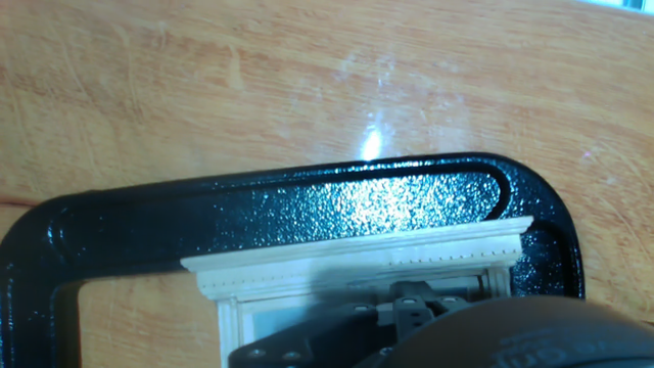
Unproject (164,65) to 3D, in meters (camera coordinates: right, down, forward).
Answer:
(-0.094, -0.067, 0.258)

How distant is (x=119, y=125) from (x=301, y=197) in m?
0.112

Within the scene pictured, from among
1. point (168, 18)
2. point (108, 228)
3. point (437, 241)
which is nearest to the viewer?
point (437, 241)

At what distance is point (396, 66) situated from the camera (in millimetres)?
252

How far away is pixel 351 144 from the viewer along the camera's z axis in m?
0.249

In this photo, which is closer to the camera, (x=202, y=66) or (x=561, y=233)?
(x=561, y=233)

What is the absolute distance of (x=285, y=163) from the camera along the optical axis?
25.0cm

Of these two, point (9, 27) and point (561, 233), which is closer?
point (561, 233)

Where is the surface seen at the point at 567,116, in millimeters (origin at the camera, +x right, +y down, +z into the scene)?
(124, -37, 245)

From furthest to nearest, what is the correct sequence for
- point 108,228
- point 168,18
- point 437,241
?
point 168,18, point 108,228, point 437,241

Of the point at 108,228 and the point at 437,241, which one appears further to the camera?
the point at 108,228

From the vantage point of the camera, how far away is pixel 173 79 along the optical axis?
257 millimetres

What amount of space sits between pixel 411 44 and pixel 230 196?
12.7 centimetres

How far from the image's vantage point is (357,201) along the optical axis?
23.3 centimetres

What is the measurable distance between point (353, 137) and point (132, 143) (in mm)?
122

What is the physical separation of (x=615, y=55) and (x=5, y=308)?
0.345m

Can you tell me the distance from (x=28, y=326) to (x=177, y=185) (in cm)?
10.4

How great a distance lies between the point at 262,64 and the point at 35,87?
0.423 feet

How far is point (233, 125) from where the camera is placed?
0.832ft

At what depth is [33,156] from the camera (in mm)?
258

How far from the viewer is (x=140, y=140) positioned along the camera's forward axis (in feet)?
0.839

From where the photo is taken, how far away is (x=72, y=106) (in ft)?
0.849

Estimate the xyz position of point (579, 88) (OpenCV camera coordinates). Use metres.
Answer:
(0.130, -0.052, 0.246)
